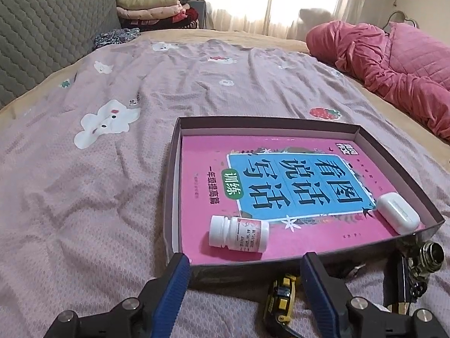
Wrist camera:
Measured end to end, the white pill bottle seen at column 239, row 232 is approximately 4.6cm.
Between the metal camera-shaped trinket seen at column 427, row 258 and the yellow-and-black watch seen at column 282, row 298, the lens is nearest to the yellow-and-black watch.
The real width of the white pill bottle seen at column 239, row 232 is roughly 2.6cm.
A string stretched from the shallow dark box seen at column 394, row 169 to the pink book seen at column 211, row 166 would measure 26.0cm.
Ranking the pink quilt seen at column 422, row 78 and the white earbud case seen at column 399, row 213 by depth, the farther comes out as the pink quilt.
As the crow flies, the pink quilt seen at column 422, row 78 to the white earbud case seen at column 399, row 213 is 75.7cm.
